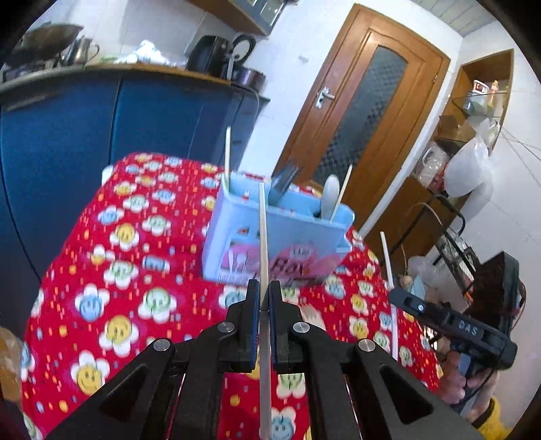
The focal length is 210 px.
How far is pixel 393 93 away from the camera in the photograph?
1056 mm

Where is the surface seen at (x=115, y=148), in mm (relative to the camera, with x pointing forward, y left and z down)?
(508, 489, -272)

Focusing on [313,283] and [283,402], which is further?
[313,283]

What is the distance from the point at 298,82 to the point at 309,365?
5.511 feet

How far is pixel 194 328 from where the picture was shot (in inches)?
7.15

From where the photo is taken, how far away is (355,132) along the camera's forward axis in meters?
1.310

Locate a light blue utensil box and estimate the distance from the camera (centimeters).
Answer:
(277, 237), 21.7 centimeters

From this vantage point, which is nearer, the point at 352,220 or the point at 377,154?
the point at 352,220

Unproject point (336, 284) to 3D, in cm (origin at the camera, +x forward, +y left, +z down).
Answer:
(31.5, -11.4, 8.4)

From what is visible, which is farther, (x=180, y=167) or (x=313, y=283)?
(x=180, y=167)

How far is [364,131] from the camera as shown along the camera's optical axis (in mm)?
1281

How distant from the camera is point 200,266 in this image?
10.48 inches

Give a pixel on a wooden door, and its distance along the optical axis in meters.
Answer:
(365, 112), 1.208 meters

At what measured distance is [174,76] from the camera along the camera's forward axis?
0.539m

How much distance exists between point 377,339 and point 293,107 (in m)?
1.566

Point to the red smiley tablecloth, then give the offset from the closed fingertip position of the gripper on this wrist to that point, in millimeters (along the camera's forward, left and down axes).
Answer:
(135, 271), offset (70, 147, 9)

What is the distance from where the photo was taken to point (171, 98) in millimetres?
608

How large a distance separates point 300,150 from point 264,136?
0.314 meters

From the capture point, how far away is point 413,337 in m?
0.269

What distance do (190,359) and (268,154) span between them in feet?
5.524
